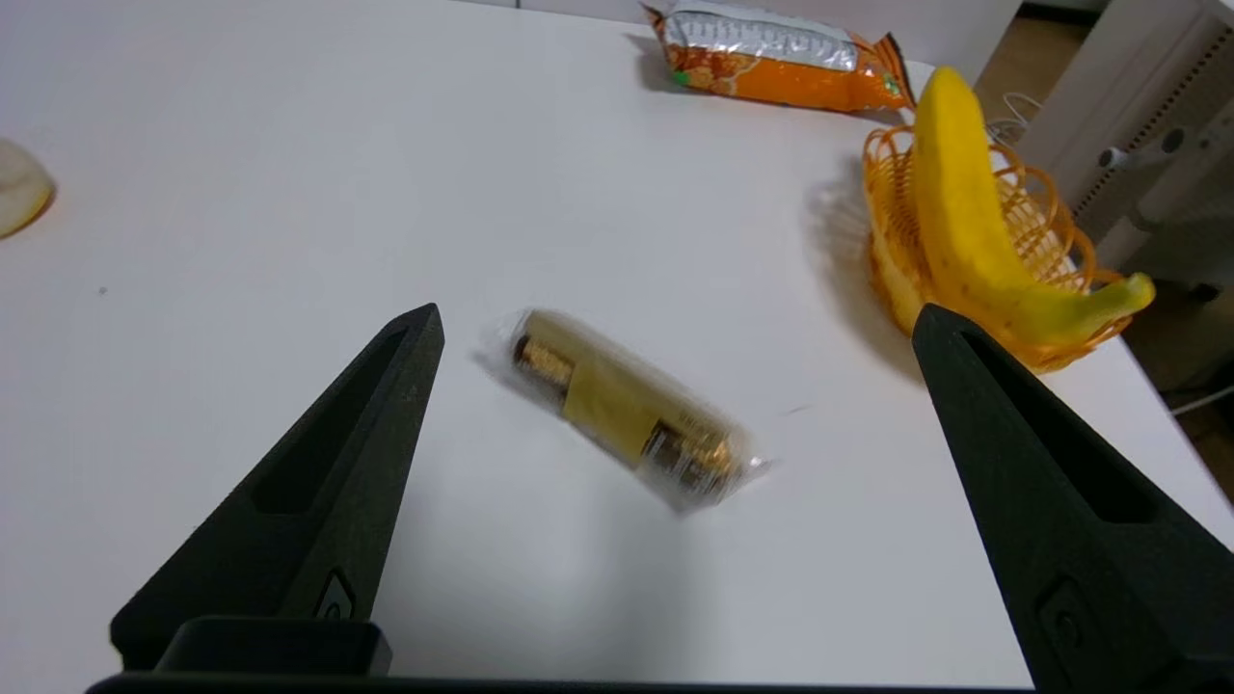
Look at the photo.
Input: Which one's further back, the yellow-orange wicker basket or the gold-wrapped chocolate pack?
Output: yellow-orange wicker basket
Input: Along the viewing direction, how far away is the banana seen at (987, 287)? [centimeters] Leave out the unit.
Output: 27.4
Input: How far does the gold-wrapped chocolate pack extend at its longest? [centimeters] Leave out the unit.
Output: 11.2
